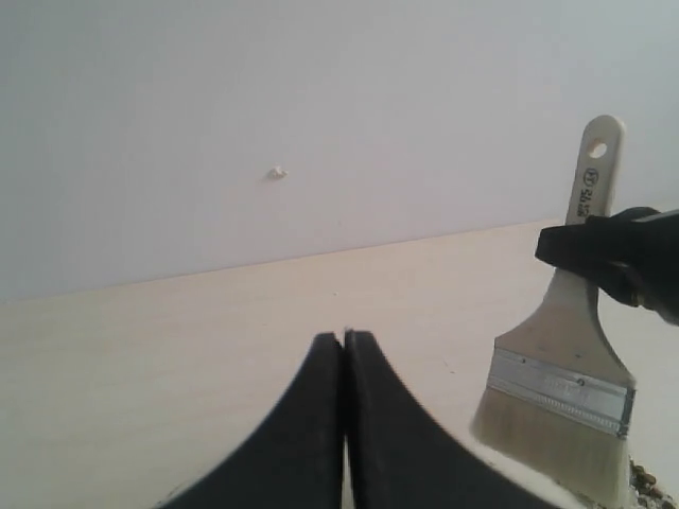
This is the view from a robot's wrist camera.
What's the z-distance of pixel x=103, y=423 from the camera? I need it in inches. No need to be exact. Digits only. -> 17
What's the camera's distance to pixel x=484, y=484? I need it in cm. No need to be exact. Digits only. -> 6
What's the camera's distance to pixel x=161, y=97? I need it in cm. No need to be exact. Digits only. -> 61
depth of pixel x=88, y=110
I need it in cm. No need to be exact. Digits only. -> 59
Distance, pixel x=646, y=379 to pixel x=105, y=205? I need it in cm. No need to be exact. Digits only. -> 60
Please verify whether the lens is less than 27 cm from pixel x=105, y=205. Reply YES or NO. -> NO
